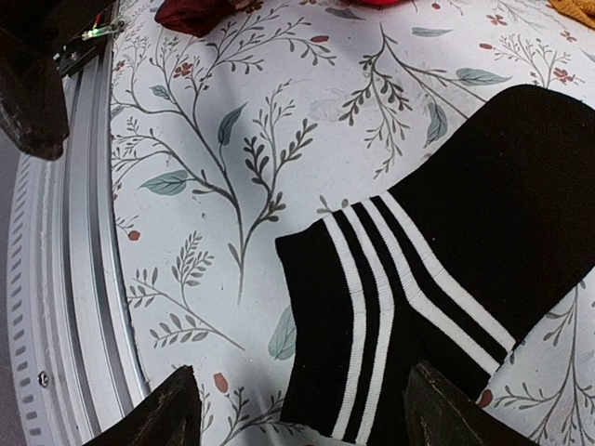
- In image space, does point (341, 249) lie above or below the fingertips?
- Above
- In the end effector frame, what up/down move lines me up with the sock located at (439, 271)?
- Up by 2.6 cm
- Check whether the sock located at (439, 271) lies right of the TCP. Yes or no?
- Yes
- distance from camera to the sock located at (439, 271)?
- 10.5 cm
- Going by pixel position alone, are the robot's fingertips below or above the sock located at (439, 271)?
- Below
